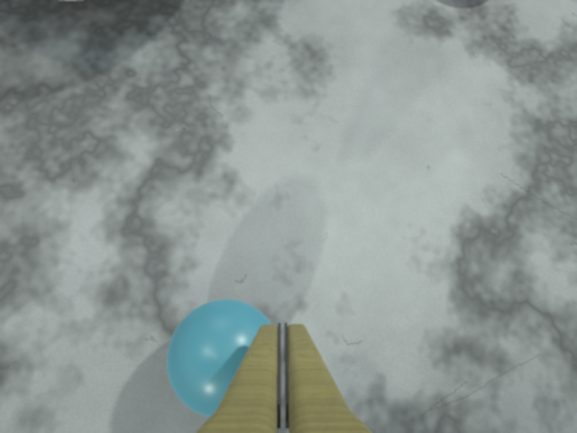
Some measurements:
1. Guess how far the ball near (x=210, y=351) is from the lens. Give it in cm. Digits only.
12.3
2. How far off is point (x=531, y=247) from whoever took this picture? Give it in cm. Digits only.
18.7
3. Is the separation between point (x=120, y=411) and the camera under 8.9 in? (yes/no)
yes
